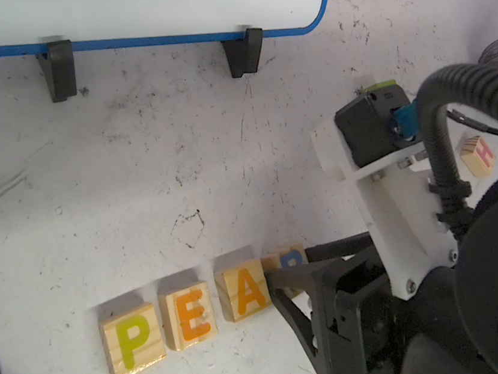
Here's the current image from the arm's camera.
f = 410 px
I'm about to grab the block at (x=134, y=338). How wide is it? (in millimetres) Reply in plain English.
Answer: The width of the block at (x=134, y=338) is 30 mm.
Estimate how far from the lens the block at (x=134, y=338) is. (in millimetres) Reply in plain English.
Answer: Seen from the camera, the block at (x=134, y=338) lies at a depth of 224 mm.
